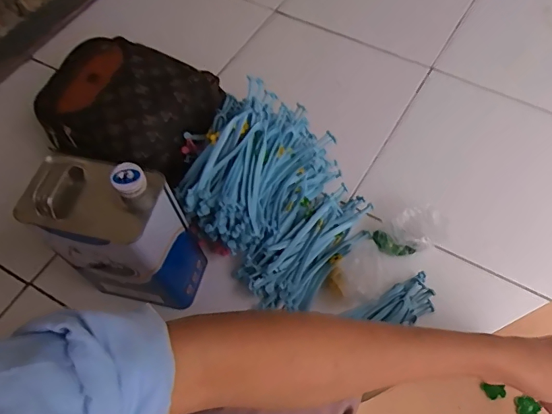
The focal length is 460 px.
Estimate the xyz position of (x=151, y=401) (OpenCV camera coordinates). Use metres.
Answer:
(-0.063, 0.101, 0.233)

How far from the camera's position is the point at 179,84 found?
32.16 inches

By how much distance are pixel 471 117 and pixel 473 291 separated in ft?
1.298

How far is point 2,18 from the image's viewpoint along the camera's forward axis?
995 mm

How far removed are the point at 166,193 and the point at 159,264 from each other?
96 millimetres

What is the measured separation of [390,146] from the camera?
0.882 meters

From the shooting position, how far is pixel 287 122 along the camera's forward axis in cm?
72.8

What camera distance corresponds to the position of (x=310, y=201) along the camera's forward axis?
76.1 cm

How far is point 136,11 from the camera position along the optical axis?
1.081 metres

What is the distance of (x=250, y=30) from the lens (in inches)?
41.98

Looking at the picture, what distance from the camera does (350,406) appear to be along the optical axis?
0.324m

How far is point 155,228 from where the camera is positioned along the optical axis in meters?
0.581

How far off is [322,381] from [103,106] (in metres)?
0.620

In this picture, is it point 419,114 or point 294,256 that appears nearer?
point 294,256

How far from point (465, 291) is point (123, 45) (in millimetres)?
703

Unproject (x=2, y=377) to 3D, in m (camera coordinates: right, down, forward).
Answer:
(-0.117, 0.074, 0.202)

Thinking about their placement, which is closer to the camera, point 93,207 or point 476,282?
point 93,207

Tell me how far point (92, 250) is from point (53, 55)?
64.0 centimetres

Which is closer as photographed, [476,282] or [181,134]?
[476,282]

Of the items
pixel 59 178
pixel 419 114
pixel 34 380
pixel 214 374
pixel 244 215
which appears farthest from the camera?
pixel 419 114

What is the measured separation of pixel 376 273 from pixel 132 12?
0.798 metres

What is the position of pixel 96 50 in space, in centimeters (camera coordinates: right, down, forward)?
(-30.4, -26.5, 84.2)

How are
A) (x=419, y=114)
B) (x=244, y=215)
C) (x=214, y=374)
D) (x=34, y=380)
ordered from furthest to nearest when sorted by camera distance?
(x=419, y=114)
(x=244, y=215)
(x=214, y=374)
(x=34, y=380)
